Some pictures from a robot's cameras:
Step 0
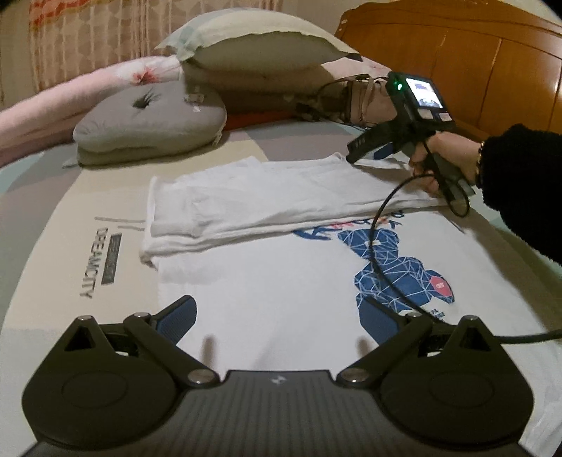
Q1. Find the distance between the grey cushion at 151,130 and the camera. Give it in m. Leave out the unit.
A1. 0.366

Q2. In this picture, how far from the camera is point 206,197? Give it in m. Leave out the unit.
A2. 0.286

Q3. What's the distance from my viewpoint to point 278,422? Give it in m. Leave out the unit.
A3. 0.044

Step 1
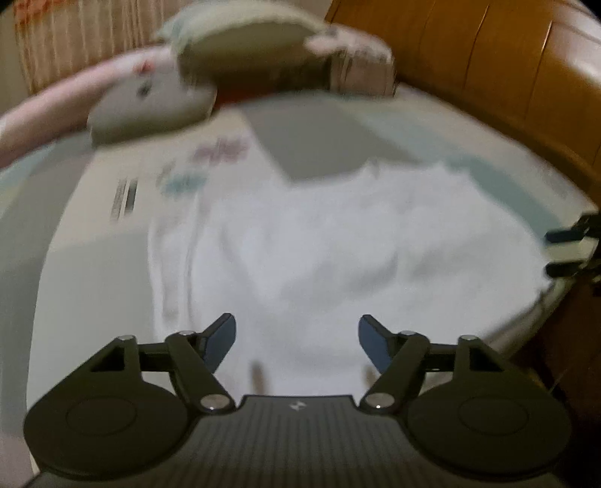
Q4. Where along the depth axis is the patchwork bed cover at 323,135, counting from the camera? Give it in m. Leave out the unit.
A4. 0.489

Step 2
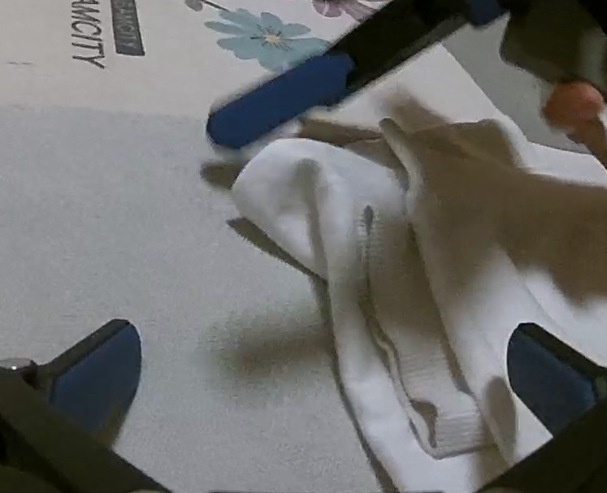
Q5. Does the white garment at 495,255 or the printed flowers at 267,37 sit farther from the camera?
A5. printed flowers

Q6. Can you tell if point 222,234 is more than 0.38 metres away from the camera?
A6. no

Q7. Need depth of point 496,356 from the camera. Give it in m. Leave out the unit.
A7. 0.170

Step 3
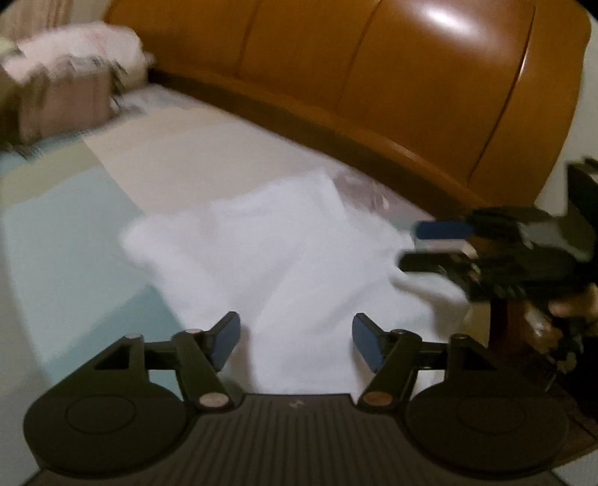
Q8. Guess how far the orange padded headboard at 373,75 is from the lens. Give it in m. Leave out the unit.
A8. 0.375

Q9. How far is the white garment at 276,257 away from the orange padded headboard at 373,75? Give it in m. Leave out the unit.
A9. 0.361

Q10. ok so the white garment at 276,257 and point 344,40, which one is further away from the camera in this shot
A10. point 344,40

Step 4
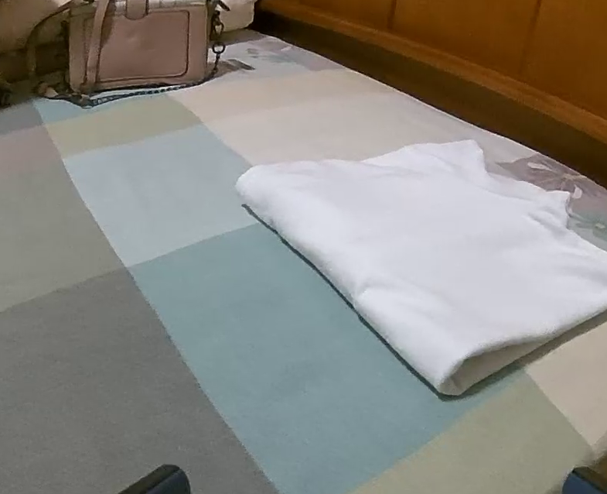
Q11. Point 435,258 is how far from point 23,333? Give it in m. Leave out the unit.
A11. 0.284

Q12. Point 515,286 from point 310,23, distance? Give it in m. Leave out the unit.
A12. 0.743

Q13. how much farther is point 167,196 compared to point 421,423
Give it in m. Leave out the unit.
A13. 0.199

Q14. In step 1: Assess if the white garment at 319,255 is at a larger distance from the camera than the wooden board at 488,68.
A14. no

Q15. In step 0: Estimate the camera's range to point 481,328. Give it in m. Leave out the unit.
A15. 0.069

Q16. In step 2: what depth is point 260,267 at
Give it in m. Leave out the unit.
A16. 0.190

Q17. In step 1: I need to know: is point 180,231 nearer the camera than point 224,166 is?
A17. yes

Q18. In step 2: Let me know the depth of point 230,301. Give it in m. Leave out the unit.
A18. 0.176

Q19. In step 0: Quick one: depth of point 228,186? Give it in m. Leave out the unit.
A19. 0.321

